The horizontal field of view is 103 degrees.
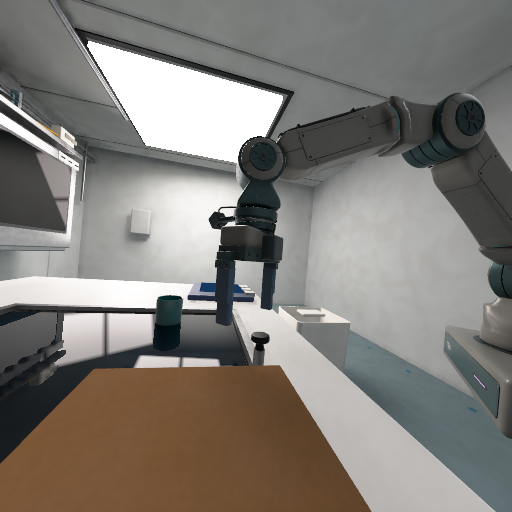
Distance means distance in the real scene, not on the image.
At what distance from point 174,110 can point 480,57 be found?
10.388ft

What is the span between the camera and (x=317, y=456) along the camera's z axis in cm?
11.4

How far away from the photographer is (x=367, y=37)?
1.662 meters

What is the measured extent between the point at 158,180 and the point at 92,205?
53.32 inches

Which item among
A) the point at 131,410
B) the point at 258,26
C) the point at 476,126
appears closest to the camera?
the point at 131,410

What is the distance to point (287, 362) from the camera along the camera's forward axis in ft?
1.485

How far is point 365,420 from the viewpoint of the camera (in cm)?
30.3

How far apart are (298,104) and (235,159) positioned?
5.626 feet

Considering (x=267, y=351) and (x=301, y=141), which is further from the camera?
(x=267, y=351)

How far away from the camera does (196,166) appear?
4.440 meters

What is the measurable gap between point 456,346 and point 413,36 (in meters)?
2.423

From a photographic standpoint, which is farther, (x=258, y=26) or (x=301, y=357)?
(x=258, y=26)

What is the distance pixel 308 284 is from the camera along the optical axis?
16.292 ft

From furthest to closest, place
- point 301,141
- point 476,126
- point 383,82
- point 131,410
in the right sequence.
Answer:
point 383,82
point 476,126
point 301,141
point 131,410

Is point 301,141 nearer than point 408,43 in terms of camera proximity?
Yes

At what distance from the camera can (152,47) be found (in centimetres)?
190.1

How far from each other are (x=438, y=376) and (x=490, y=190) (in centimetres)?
268.8

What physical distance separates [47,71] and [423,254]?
4805 mm

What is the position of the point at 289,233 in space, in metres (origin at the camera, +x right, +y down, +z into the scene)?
(0.828, -0.556, 4.969)

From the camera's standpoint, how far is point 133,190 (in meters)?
4.167

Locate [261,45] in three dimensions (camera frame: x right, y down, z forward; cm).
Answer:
(4.9, -188.1, 179.7)

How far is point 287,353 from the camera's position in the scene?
0.495 m

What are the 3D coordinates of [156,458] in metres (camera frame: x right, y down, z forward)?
(-0.051, 0.105, 0.104)
